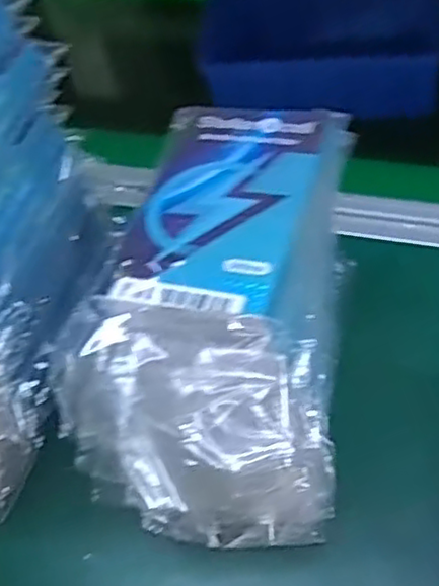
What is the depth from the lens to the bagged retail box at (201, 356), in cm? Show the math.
Opposite edges: (212, 108), (190, 543)
Physical span across the line of sight ≈ 23.1 cm
Apparent span = √((212 - 190)² + (543 - 108)²) = 436 px
Focal length ≈ 680 px
Depth = focal length × physical span / apparent span = 680 × 23.1 / 436 = 36.0 cm
